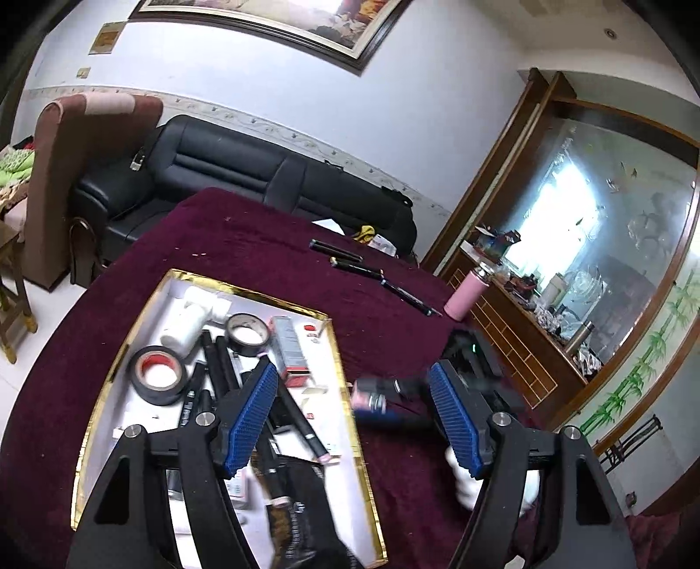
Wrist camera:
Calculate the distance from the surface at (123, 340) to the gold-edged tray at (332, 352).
243 mm

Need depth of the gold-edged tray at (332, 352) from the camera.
322 mm

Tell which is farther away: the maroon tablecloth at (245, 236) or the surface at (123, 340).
The maroon tablecloth at (245, 236)

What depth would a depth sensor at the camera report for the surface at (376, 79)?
1290 mm

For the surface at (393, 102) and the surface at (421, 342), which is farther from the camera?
The surface at (393, 102)

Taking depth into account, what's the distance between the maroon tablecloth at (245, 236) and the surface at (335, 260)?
208 mm

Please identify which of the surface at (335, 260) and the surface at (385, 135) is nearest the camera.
The surface at (335, 260)

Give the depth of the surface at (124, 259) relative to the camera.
270 mm

